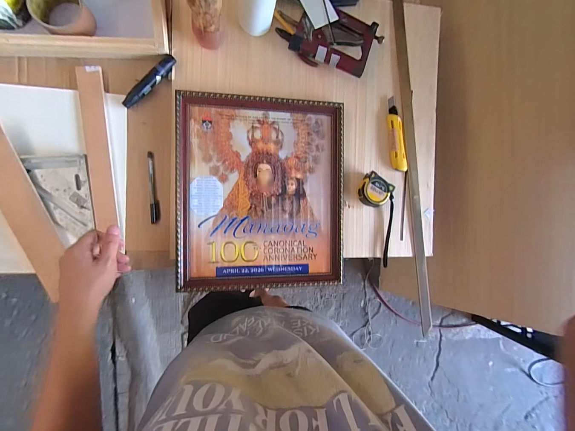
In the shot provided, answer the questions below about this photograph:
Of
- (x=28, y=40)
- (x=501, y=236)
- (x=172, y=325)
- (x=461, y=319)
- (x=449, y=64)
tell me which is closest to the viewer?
(x=28, y=40)

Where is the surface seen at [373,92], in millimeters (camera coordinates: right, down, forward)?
(198, -284, 614)

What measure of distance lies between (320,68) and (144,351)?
137.3 cm

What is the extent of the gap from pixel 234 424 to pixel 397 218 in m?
0.521

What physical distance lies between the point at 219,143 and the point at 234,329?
0.370m

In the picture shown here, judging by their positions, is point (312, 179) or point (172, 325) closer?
point (312, 179)

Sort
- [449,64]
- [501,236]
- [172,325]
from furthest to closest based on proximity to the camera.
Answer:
[172,325]
[449,64]
[501,236]

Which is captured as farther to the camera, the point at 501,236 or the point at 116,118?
the point at 501,236

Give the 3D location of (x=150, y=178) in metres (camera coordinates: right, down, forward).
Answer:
(-0.274, -0.075, 0.536)

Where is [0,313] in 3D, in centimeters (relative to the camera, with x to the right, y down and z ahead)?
(-125.6, 42.9, 116.7)

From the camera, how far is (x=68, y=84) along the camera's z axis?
50.5 centimetres

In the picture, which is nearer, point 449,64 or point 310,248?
point 310,248

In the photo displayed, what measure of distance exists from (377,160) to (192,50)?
0.459m

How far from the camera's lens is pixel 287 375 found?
0.347 meters

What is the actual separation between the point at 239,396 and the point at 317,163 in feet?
1.462

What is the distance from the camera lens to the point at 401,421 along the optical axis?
0.878 ft

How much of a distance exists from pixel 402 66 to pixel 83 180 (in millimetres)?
725

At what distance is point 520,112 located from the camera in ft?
3.175

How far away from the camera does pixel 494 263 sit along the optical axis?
104.2 cm

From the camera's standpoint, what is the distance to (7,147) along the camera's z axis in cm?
47.4

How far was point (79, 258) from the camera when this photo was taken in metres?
0.376

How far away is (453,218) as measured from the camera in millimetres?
1143

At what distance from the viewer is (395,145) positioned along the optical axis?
60.5 cm
